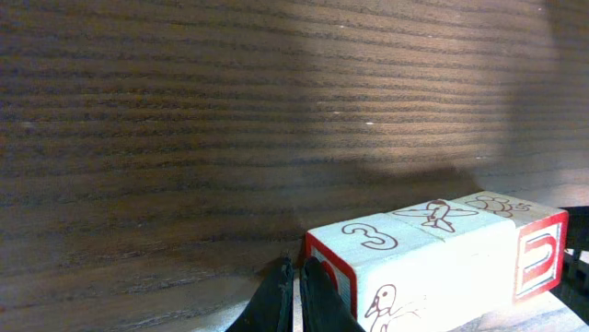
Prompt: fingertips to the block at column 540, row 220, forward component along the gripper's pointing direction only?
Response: 1.1 cm.

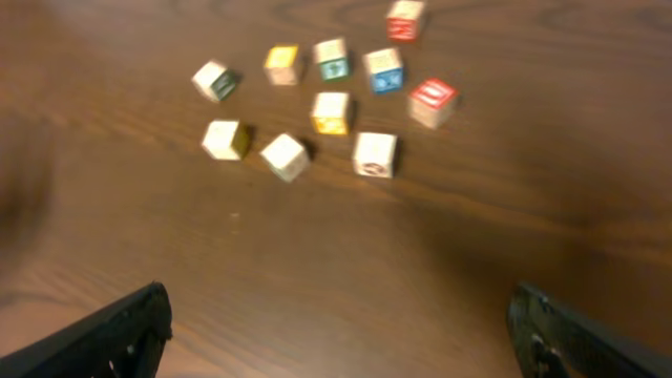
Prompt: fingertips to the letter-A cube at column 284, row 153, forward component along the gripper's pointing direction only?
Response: 23.0 cm.

